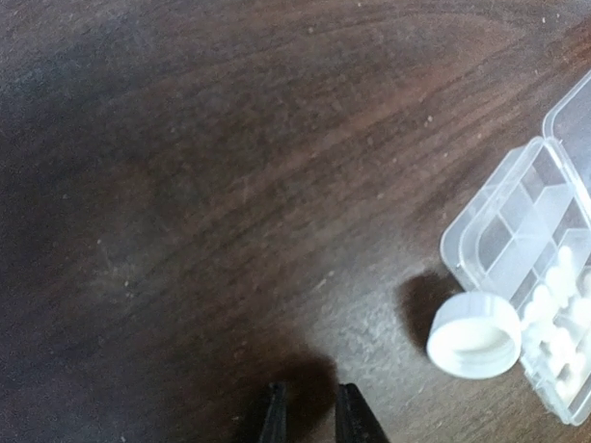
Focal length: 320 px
> In three-dimensional space, how far apart are the point at x=527, y=10 and the point at x=283, y=198?
16.8 centimetres
> In three-dimensional space, how far apart are the point at x=228, y=120 and the point at x=563, y=189?
12.7 centimetres
> In three-dimensional space, how far apart are the point at x=545, y=79 and the point at x=287, y=251?
14.8 centimetres
> Tell me how far into the scene the point at x=563, y=189 sits, measured from the camera.
9.7 centimetres
> Ranking the point at x=287, y=251 and the point at x=527, y=10 by distance from the camera, which comes out farther?
the point at x=527, y=10
> What's the camera depth reading for the point at x=545, y=79?
11.6 centimetres
> Find the depth of the point at x=118, y=57.
9.2 centimetres
